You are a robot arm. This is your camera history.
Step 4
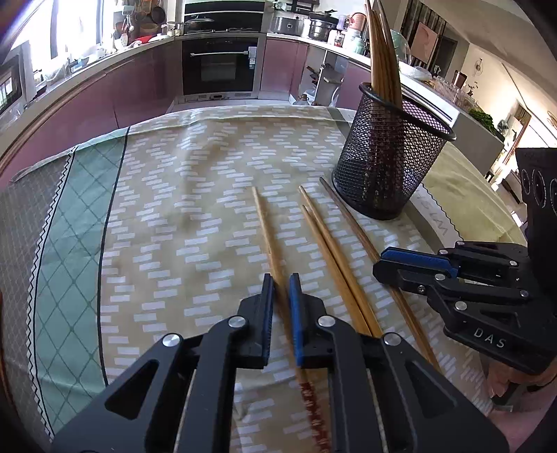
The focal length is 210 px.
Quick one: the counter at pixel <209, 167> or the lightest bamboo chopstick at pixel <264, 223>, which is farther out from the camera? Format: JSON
{"value": "counter"}
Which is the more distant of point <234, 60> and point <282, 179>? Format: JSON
{"value": "point <234, 60>"}
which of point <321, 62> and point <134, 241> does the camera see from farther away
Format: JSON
{"value": "point <321, 62>"}
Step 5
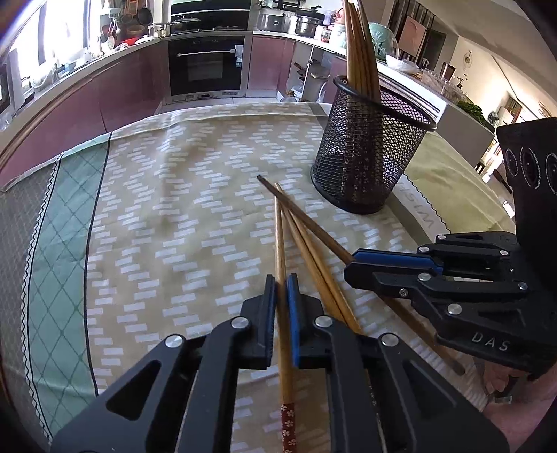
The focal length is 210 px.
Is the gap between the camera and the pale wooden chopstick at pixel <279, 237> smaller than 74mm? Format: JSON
{"value": false}
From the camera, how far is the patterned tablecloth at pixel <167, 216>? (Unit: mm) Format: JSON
{"value_mm": 145}
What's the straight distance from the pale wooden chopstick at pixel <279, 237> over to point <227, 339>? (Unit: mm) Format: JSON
{"value_mm": 87}
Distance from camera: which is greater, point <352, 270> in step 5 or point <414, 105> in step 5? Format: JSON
{"value": "point <414, 105> in step 5"}
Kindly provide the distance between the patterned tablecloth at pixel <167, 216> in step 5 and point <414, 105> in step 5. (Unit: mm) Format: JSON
{"value_mm": 227}
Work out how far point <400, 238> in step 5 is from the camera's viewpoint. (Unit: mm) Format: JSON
{"value_mm": 167}
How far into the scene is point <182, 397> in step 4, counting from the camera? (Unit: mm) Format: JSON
{"value_mm": 51}
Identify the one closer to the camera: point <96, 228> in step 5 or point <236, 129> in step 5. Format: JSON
{"value": "point <96, 228> in step 5"}
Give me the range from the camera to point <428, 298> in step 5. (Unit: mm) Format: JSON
{"value_mm": 78}
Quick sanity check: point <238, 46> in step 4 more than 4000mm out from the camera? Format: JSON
{"value": false}
